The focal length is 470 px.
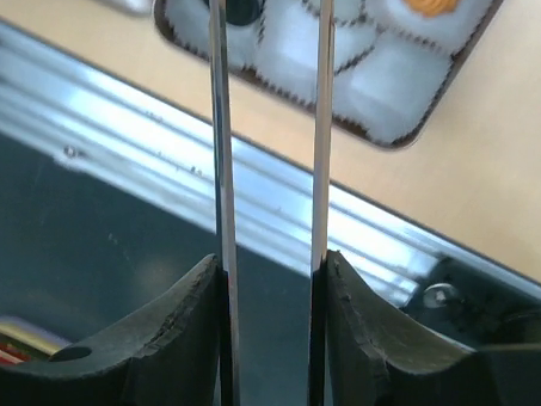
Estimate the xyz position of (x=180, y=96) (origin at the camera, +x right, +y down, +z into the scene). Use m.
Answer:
(-0.068, -0.082, 0.366)

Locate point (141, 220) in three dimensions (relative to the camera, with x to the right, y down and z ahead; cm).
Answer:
(-11.4, 1.5, 42.4)

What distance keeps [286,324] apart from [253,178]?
0.15 meters

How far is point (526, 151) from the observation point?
13.15 inches

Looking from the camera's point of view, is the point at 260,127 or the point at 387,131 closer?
the point at 387,131

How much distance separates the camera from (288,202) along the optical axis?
0.39 meters

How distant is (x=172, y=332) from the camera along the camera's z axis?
0.09 meters

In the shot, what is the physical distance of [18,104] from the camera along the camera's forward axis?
0.40 m

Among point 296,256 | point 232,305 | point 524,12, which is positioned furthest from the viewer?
point 296,256

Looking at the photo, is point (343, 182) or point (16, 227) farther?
point (16, 227)

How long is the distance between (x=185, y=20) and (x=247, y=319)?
27.1 cm

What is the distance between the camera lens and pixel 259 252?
41.6 centimetres

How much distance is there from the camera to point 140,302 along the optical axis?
46.6 cm

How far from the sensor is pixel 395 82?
0.32m

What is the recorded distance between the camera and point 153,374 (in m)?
0.07

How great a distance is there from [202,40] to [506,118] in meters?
0.22

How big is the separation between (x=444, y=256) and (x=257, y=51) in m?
0.23

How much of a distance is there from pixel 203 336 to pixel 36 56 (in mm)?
352

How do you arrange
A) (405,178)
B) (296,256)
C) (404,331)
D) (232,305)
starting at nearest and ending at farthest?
(404,331) < (232,305) < (405,178) < (296,256)

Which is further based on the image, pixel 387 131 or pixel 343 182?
pixel 343 182

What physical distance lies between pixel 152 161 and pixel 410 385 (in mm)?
376

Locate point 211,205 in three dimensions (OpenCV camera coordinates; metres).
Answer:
(-0.049, 0.003, 0.405)

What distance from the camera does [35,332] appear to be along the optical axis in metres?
0.50
